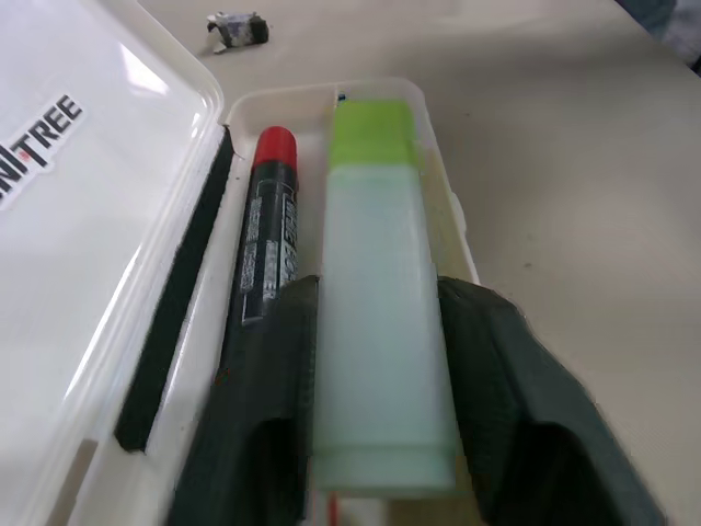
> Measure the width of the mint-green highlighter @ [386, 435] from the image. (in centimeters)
2.5 cm
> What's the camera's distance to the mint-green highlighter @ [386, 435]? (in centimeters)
7.2 cm
